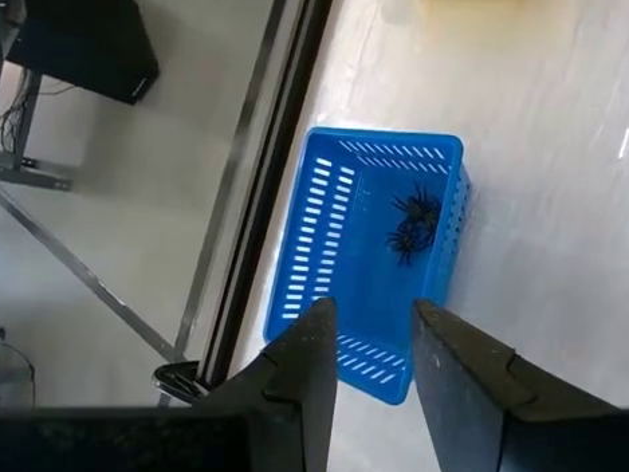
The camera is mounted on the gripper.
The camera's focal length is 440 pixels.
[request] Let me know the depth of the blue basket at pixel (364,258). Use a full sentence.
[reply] The camera is separated from the blue basket at pixel (364,258) by 0.32m.
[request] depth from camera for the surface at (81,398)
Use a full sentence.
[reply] The surface at (81,398) appears at a camera distance of 2.39m.
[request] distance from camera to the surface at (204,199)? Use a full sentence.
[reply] The camera's distance to the surface at (204,199) comes out to 1.88m.
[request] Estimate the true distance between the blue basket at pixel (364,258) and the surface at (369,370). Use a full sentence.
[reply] The surface at (369,370) lies at a distance from the blue basket at pixel (364,258) of about 0.09m.
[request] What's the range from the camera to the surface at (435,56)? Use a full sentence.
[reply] The surface at (435,56) lies at roughly 0.31m from the camera.
